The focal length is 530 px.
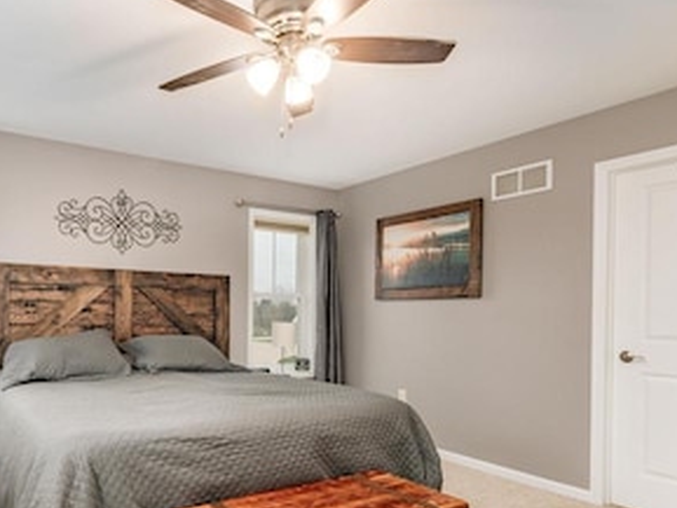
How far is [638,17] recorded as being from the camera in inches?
105

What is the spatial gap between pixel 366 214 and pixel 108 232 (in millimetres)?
2300

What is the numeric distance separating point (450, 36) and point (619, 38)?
0.73 meters

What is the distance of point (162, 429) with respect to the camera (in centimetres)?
180

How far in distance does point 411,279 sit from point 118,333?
93.1 inches

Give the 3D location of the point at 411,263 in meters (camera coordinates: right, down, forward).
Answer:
(0.48, 0.12, 4.60)

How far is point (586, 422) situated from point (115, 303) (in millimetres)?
3125

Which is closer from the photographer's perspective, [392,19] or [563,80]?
[392,19]

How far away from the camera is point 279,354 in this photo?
4.65 metres

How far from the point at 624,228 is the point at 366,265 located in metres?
1.92

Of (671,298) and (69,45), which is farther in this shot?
(671,298)

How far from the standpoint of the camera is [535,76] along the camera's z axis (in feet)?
10.4

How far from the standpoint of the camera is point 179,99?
3006 mm

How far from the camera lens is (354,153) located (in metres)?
4.24

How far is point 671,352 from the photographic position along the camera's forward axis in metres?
3.42

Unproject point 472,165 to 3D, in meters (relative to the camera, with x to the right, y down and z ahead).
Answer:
(0.84, -0.59, 4.32)

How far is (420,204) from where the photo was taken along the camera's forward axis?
4612 mm

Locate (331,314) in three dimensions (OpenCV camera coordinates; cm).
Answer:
(-14, 57, 484)

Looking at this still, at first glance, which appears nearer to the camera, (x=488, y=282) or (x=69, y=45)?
(x=69, y=45)

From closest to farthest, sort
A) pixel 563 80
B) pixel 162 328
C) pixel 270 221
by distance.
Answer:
pixel 563 80, pixel 162 328, pixel 270 221

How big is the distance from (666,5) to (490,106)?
1038 millimetres

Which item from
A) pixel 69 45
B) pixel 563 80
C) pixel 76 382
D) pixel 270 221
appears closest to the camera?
pixel 69 45

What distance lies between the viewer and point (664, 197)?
3521 mm
